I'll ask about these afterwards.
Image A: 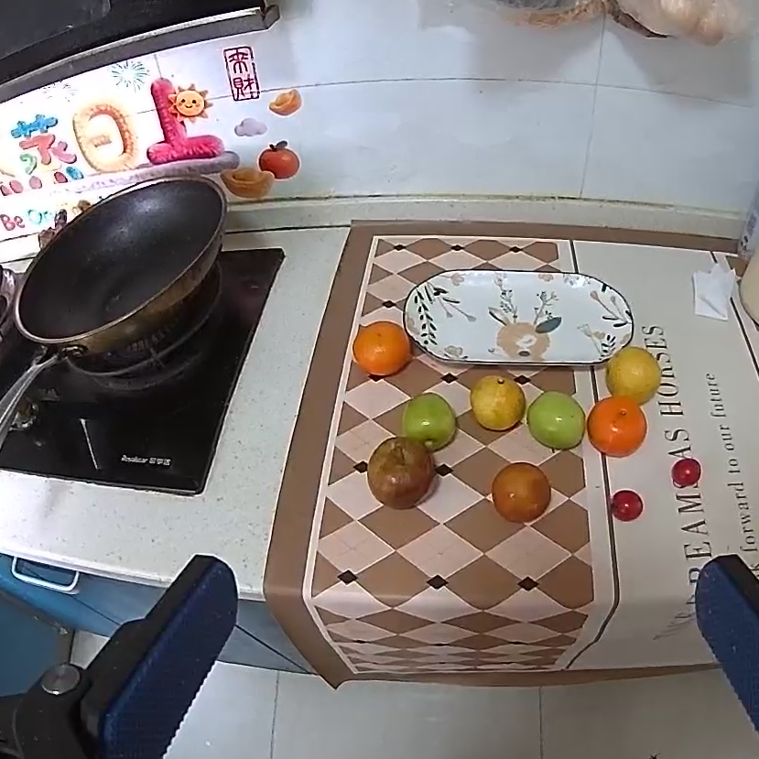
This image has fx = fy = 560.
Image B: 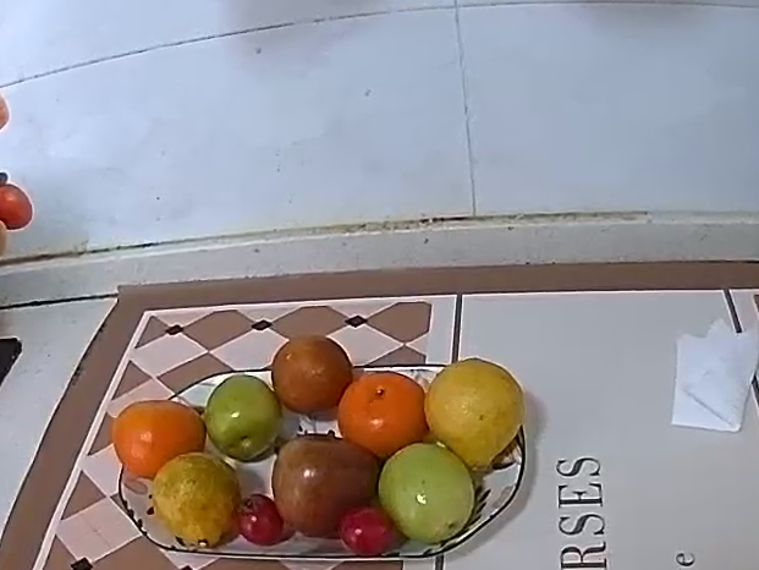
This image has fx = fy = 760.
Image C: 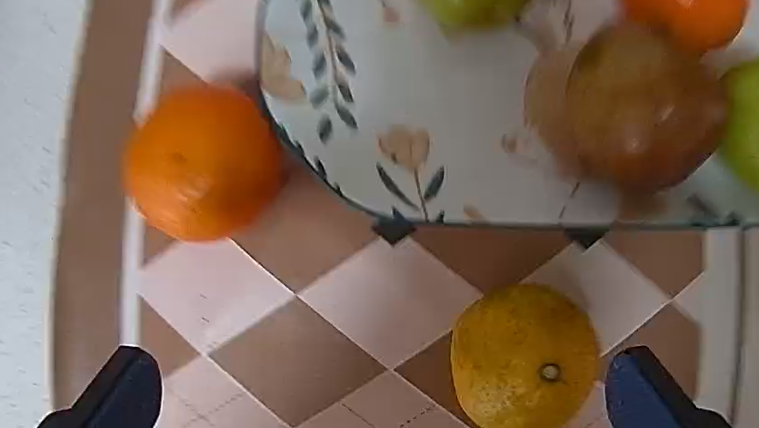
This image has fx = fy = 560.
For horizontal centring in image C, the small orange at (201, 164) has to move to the right.
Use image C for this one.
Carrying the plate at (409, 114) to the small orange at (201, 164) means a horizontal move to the left in the frame.
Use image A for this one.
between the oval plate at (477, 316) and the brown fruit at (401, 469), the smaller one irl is the brown fruit.
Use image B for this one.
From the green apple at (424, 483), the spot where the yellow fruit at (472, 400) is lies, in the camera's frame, 3 cm right, 5 cm up and 2 cm forward.
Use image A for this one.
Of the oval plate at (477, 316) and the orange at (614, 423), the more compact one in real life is the orange.
